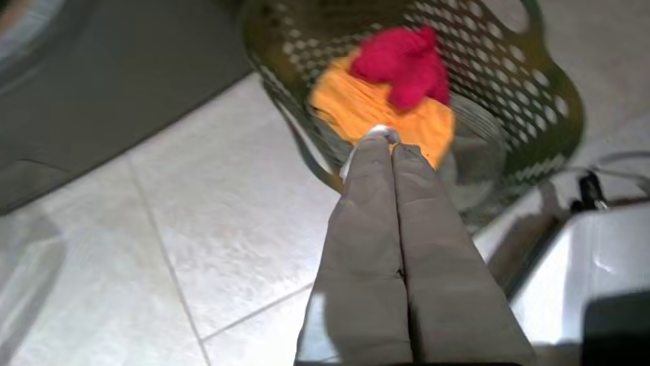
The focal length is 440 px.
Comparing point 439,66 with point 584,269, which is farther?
point 439,66

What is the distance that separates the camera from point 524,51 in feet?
1.542

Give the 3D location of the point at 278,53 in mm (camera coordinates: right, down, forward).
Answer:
(-65, -182, 609)

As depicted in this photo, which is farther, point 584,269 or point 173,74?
point 173,74

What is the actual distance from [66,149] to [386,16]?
565mm

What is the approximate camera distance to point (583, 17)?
74.9 centimetres

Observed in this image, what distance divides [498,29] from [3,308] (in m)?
0.942

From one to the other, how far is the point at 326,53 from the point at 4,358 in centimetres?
77.8

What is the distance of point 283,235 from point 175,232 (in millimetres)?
197

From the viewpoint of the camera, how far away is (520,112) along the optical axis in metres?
0.554

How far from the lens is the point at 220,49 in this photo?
2.311 ft

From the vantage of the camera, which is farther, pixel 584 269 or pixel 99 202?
pixel 99 202

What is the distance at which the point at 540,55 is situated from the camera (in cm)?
45.3

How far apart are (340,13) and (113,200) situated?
1.758ft

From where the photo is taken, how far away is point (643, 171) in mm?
689

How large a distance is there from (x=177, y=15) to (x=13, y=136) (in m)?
0.302

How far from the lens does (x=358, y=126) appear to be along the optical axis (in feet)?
2.154

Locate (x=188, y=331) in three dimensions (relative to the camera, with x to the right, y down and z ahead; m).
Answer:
(-0.233, 0.254, 0.760)

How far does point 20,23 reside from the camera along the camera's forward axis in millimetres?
525

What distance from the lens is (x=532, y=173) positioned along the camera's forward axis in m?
0.499

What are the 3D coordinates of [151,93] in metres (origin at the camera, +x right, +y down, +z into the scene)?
(-0.279, -0.145, 0.710)
